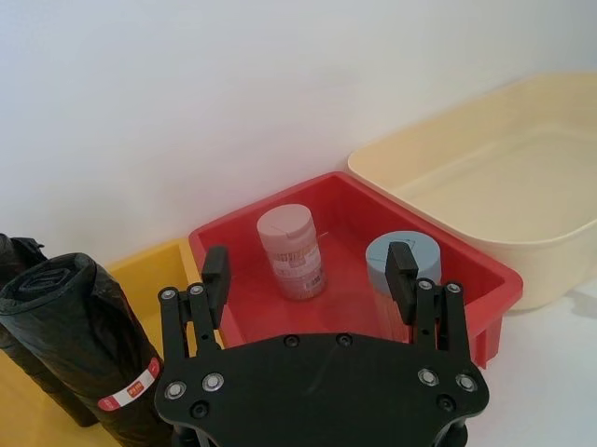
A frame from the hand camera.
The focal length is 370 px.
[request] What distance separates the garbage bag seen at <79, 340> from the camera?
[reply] 17.2 cm
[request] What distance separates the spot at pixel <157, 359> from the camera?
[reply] 21.3 cm
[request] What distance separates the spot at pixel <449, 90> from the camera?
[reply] 48.2 cm
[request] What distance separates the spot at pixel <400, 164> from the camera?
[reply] 48.7 cm
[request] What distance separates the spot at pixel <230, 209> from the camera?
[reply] 40.8 cm
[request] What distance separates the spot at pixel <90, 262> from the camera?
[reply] 17.9 cm
